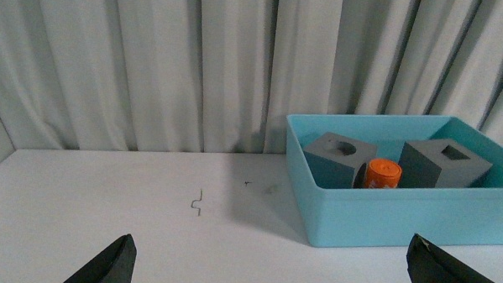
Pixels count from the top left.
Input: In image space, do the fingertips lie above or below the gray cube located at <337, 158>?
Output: Below.
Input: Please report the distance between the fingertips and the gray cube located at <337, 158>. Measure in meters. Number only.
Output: 0.425
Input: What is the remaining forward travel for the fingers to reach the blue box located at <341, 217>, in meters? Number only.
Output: 0.261
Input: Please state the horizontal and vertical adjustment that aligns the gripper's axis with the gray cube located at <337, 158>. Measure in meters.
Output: 0.146 to the right, then 0.168 down
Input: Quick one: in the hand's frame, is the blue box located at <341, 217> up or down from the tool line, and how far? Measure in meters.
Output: 0.200 down
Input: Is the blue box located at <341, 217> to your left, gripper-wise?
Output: No.
